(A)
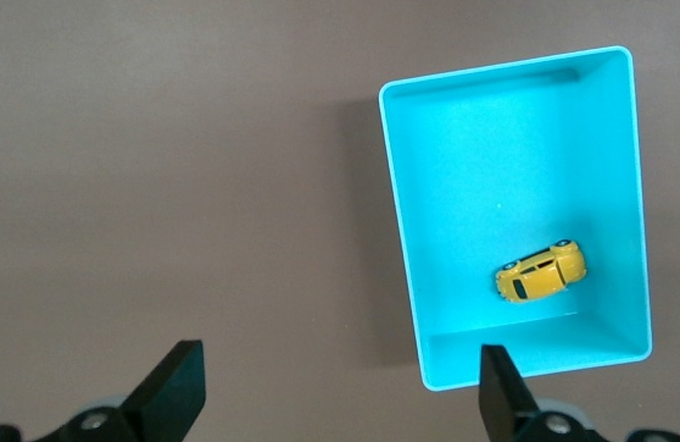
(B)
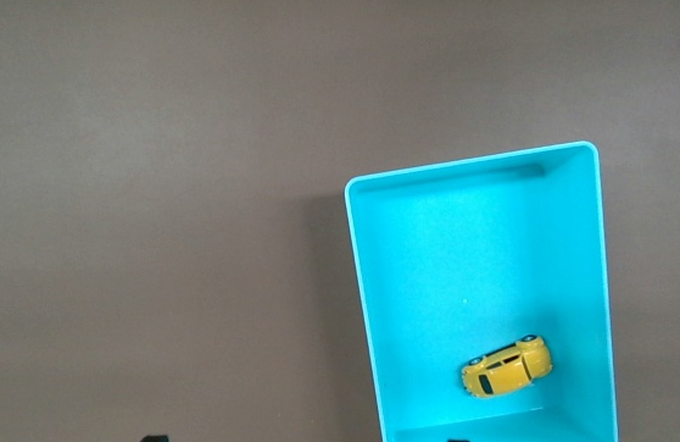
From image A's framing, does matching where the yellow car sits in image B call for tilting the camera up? yes
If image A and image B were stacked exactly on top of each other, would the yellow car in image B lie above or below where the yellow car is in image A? below
